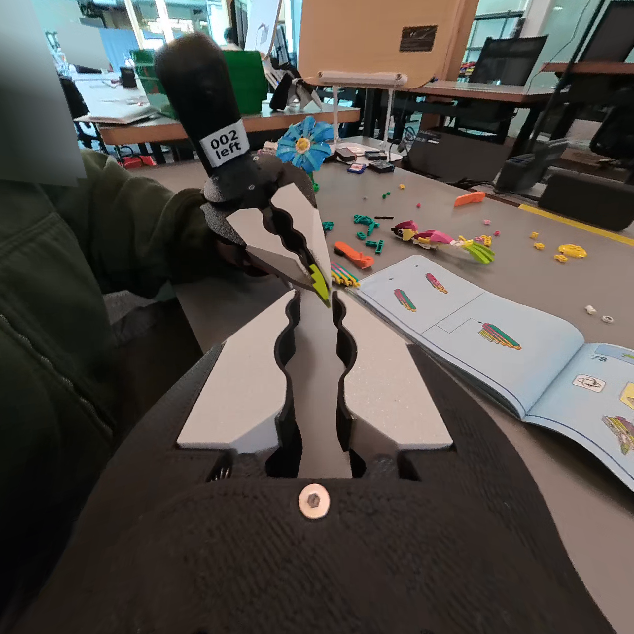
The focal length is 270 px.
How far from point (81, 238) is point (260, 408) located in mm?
344

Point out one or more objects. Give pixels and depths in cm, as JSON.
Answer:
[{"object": "striped feather assembly", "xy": [344, 274], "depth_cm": 31.4}, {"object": "blue flower", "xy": [303, 146], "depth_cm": 49.5}, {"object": "built bird", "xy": [432, 236], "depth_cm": 35.8}, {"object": "open instruction booklet", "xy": [480, 329], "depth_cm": 25.6}]

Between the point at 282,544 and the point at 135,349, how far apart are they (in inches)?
14.54

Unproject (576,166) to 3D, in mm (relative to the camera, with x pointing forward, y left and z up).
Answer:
(1983, -1931, 1121)

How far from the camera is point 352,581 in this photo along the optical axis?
0.135ft

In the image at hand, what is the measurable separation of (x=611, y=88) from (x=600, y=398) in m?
1.812

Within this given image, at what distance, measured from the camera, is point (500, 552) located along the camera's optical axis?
0.044m

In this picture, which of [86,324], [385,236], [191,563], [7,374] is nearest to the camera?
[191,563]

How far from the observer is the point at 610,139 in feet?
5.354

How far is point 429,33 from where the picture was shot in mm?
548

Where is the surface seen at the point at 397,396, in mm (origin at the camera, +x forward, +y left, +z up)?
(76, -23, -23)

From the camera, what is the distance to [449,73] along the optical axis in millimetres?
2344

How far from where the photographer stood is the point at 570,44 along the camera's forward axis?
2.561m

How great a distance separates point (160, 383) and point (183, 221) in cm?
19.9

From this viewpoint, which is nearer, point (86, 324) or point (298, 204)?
point (298, 204)

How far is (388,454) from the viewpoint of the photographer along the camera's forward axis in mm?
64

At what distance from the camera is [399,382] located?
0.080 metres

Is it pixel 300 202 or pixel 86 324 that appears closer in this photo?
pixel 300 202
